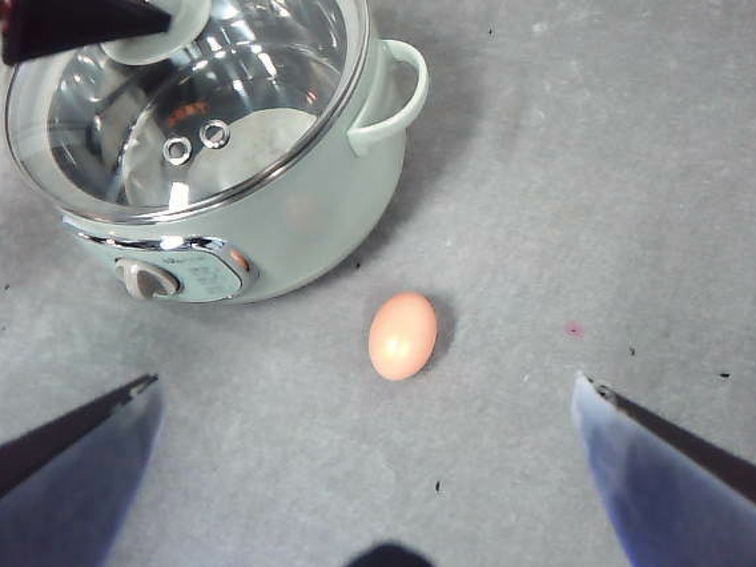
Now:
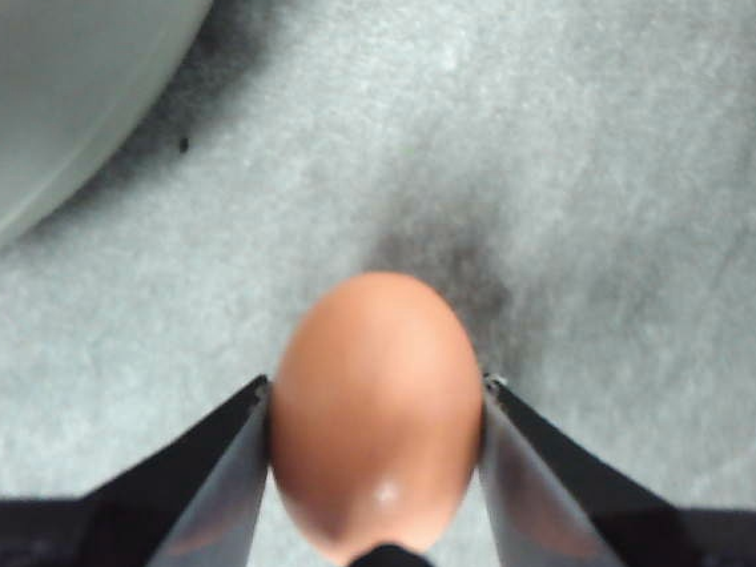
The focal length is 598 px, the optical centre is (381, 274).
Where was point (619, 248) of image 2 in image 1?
[500, 301]
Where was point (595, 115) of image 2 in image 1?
[494, 261]
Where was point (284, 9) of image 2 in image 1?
[396, 226]
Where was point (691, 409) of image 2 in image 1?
[523, 352]
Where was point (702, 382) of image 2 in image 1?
[526, 343]
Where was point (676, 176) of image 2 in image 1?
[519, 280]
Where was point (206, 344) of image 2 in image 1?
[357, 329]
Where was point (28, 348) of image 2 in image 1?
[290, 330]
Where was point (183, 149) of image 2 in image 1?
[356, 266]
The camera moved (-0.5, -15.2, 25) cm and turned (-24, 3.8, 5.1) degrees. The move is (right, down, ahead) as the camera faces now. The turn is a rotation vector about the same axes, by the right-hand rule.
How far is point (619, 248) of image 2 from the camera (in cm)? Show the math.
Match in image 1: (500, 301)
Lens distortion: small
Corrected for the turn = (500, 301) rotated by (24, -3.8, -5.1) degrees = (456, 31)
Disparity in y = 31 - 248 = -217 px
Pixels from centre = 31 - 274 = -243 px
Depth = (focal length × move down - pixels from centre × move ahead) / disparity = (598 × (-15.2) - (-243) × 25) / (-217) = (-9089.6 - (-6075)) / (-217) = -3014.6 / (-217) = 13.9 cm
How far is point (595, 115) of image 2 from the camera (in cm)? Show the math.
Match in image 1: (494, 261)
Lens distortion: small
Corrected for the turn = (494, 261) rotated by (24, -3.8, -5.1) degrees = (449, -16)
Disparity in x = 449 - 595 = -146 px
Pixels from centre = 449 - 381 = 68 px
Depth = (focal length × move right - pixels from centre × move ahead) / disparity = (598 × (-0.5) - 68 × 25) / (-146) = (-299 - 1700) / (-146) = -1999 / (-146) = 13.7 cm
